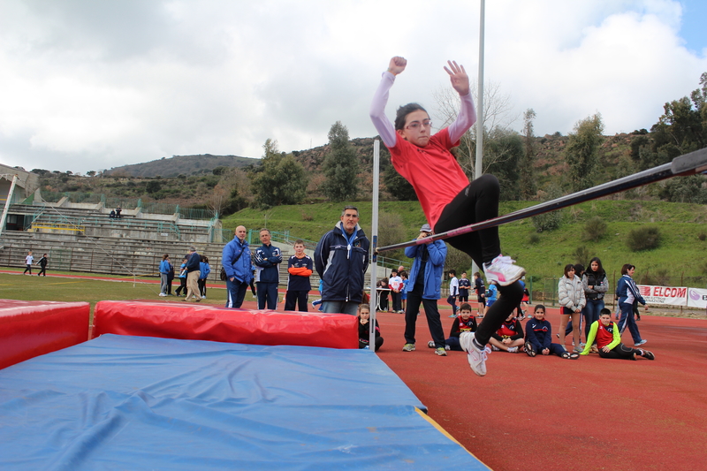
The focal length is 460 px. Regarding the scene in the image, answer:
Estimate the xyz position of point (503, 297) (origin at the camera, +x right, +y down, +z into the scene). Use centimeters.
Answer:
(82, 34, 253)

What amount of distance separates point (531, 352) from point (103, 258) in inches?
965

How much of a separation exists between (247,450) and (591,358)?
6.03 m

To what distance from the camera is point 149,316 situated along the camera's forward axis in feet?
14.5

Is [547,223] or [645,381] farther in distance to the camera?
[547,223]

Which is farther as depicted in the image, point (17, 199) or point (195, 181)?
point (195, 181)

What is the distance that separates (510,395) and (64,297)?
34.9 feet

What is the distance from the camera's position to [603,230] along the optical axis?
28844 millimetres

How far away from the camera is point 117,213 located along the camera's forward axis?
32.7 meters

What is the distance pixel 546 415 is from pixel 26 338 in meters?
3.85

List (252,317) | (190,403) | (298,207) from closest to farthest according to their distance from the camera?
(190,403) < (252,317) < (298,207)

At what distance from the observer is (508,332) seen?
7.01 metres

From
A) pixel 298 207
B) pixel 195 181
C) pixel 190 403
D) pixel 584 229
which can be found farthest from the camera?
pixel 195 181

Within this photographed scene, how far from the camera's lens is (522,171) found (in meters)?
44.3

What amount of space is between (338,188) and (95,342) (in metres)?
42.6

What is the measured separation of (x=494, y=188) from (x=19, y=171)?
154 feet

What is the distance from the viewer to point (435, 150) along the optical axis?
3.00 meters

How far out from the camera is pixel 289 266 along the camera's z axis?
7094mm

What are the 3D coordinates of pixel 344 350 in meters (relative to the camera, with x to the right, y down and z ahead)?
(-0.08, 1.04, 4.18)

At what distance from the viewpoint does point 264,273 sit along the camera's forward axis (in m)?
7.32

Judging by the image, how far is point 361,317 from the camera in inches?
243

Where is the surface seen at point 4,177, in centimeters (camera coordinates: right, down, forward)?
(-2891, -484, 3822)

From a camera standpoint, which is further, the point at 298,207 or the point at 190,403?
the point at 298,207
